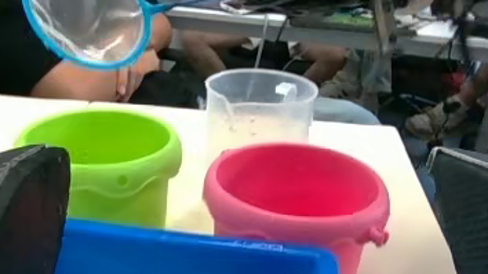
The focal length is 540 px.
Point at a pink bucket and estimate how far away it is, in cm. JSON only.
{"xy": [286, 193], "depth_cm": 39.0}
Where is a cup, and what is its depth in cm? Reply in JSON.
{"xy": [105, 186], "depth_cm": 33.1}
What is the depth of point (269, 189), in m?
0.389
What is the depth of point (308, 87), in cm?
37.9
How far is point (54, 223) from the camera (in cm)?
8.9
